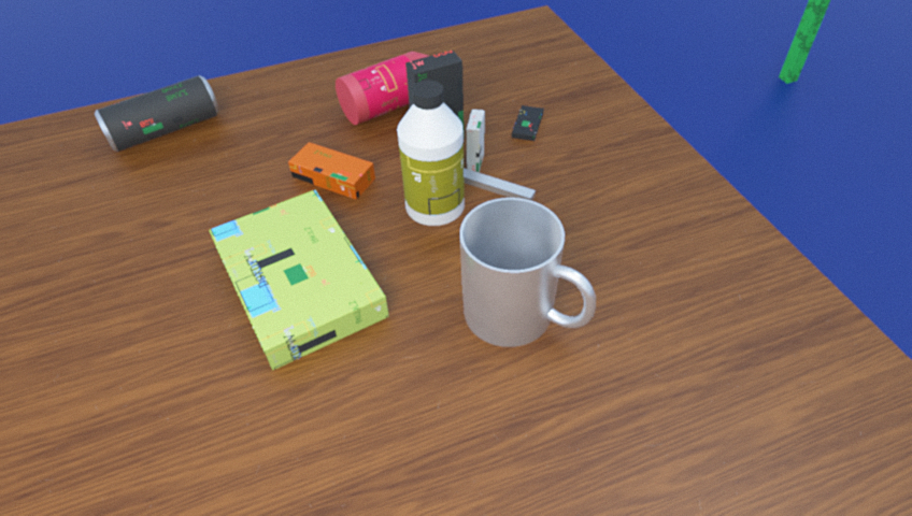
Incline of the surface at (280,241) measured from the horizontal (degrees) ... 0
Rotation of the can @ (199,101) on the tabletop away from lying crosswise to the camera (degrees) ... 34
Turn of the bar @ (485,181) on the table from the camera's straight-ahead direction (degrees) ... 61
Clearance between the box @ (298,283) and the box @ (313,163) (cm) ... 3.2
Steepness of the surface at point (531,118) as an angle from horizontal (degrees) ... 0
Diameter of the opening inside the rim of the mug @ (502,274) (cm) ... 8.2
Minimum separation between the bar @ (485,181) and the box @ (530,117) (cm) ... 8.5
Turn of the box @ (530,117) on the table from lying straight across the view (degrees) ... 74
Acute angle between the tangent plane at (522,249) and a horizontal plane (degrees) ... 89
